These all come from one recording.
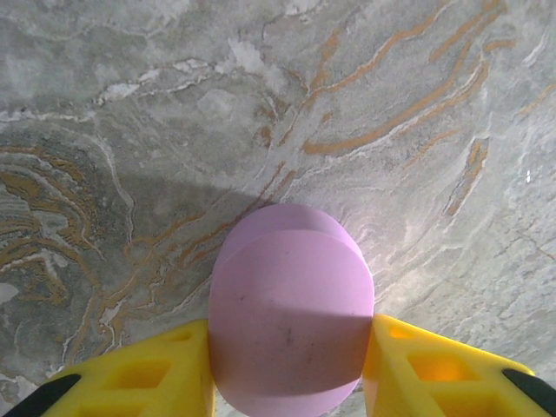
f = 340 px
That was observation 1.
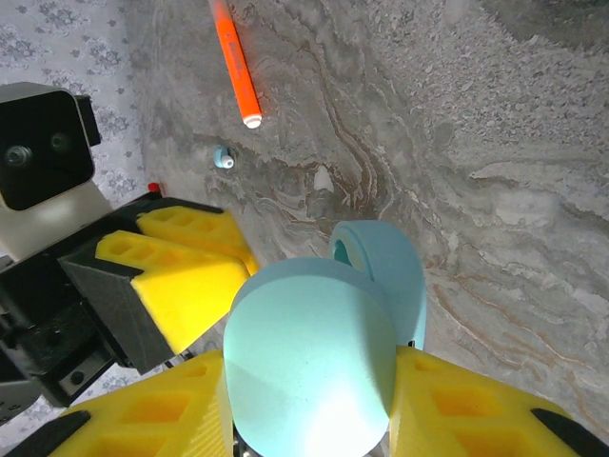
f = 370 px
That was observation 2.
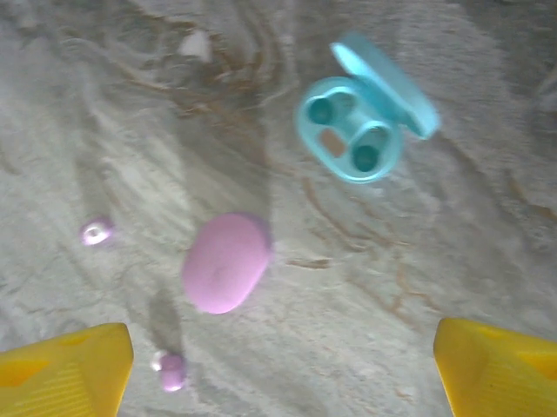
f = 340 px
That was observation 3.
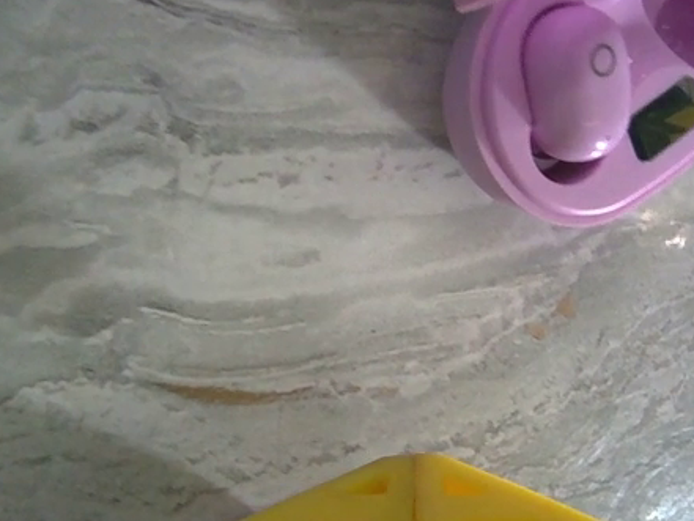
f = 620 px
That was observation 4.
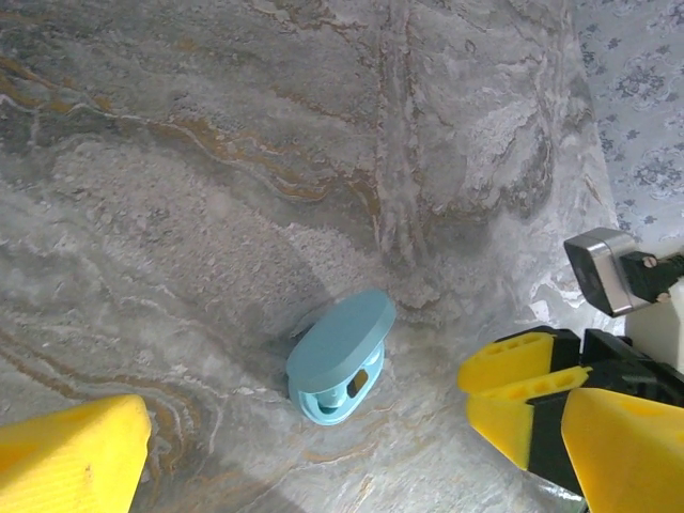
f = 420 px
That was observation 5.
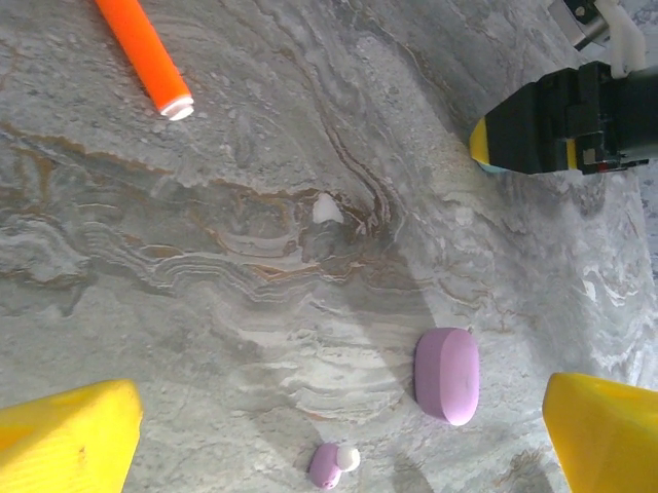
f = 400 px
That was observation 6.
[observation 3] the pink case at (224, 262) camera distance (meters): 0.182
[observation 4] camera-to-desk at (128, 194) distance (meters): 0.088
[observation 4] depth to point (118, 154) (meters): 0.087
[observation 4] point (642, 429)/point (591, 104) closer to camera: point (591, 104)
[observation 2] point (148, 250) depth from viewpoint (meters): 0.147
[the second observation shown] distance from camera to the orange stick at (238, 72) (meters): 0.309
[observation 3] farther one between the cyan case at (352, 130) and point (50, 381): cyan case at (352, 130)
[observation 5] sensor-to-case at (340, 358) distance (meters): 0.173
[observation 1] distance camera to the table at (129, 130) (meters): 0.086
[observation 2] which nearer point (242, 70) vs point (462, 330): point (462, 330)
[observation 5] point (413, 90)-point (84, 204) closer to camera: point (84, 204)
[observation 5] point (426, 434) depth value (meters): 0.273
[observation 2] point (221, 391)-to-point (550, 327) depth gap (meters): 0.077
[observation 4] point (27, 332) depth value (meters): 0.087
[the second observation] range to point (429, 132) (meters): 0.184
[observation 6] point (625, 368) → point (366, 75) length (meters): 0.473
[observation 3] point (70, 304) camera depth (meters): 0.242
